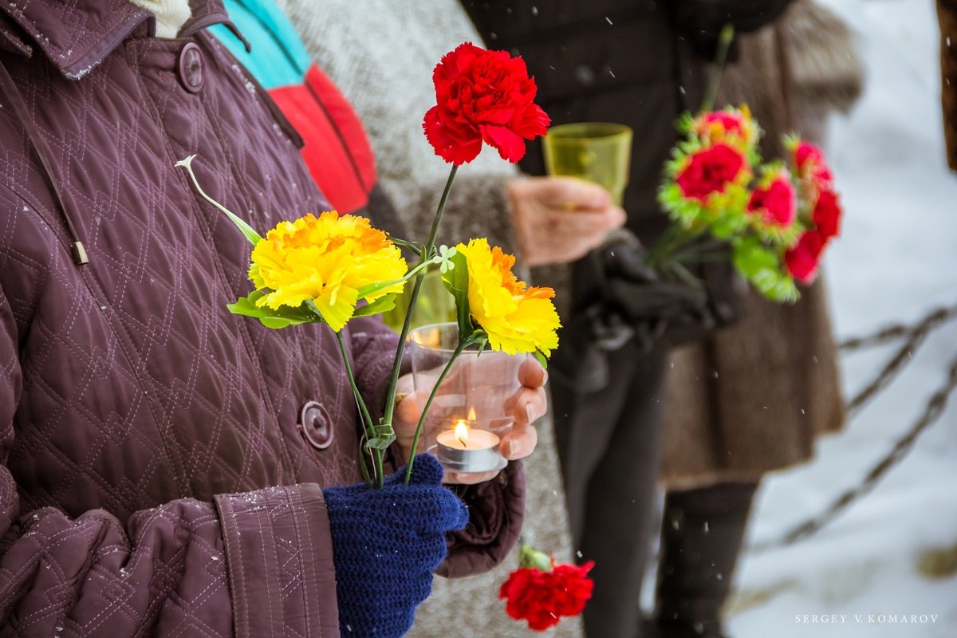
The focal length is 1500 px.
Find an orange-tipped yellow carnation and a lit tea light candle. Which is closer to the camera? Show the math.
Orange-tipped yellow carnation: at (325, 264), depth: about 72.8 cm
Lit tea light candle: at (469, 450), depth: about 87.4 cm
Depths: 72.8 < 87.4
Closer to the camera: orange-tipped yellow carnation
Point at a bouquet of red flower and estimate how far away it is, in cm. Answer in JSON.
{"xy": [746, 205], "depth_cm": 157.9}
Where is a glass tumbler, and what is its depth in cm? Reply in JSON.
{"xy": [464, 398], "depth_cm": 86.7}
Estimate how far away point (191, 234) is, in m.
0.904
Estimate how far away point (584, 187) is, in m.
1.431
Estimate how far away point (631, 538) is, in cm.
190.3
